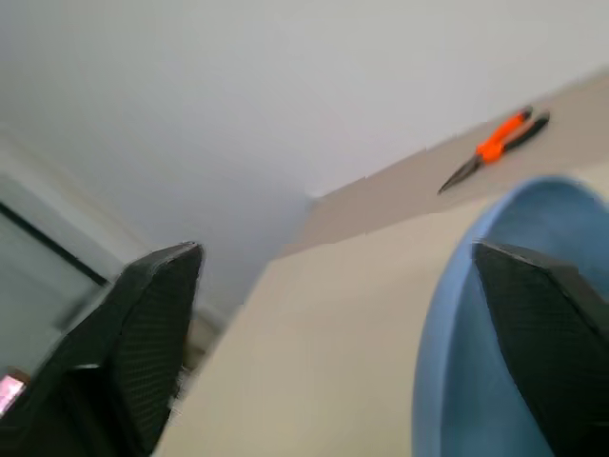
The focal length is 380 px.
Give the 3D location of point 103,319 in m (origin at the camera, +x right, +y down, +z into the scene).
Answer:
(-0.033, 0.015, 0.062)

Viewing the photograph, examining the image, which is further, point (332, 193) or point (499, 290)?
point (332, 193)

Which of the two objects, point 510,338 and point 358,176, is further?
point 358,176

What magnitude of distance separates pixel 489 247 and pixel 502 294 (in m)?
0.013

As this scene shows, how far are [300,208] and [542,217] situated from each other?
72.8 centimetres

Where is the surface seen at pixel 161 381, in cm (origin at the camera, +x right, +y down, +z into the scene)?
(-2.6, 2.9, 7.0)

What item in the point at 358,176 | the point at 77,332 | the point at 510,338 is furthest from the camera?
the point at 358,176

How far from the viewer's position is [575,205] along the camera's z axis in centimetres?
15.5

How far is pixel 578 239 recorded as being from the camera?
0.511 ft

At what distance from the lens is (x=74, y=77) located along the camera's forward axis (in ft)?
2.822

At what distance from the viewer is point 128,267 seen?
75mm

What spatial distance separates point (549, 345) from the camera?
0.234 ft

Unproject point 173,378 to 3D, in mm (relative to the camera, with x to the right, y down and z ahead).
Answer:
(-25, 30, 75)

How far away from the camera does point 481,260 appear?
3.85 inches

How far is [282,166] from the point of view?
31.80 inches

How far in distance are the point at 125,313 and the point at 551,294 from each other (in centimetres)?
7.7

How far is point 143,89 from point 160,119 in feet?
0.235

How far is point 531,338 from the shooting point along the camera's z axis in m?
0.076

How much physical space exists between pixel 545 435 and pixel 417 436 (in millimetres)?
30

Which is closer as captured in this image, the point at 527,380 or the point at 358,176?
the point at 527,380

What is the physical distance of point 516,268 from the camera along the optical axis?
0.081 metres

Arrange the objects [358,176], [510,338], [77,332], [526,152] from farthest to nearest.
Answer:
[358,176]
[526,152]
[510,338]
[77,332]

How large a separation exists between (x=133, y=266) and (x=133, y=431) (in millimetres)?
30
